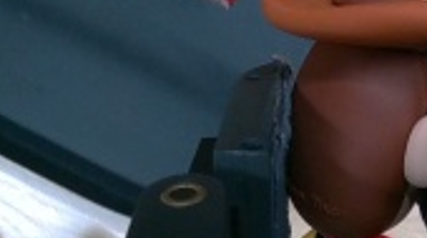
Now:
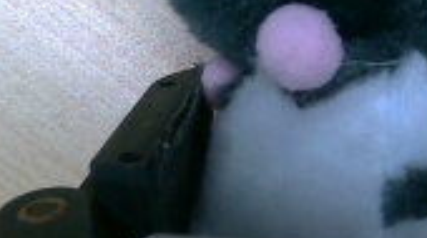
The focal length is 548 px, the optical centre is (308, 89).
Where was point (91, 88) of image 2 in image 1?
out of view
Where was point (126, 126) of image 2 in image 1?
on the gripper
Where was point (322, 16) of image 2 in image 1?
out of view
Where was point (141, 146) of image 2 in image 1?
on the gripper
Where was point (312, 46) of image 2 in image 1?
out of view
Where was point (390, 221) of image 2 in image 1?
out of view
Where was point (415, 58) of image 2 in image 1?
out of view
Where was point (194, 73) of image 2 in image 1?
on the gripper
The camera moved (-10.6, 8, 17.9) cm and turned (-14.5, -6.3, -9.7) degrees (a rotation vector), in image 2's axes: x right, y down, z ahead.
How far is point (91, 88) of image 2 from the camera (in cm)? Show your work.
Match in image 1: out of view, so can't triangulate
Depth by eye ≈ 11.8 cm
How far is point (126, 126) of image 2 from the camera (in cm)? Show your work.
Match in image 1: it moves with the camera, so can't triangulate
Depth by eye ≈ 7.7 cm
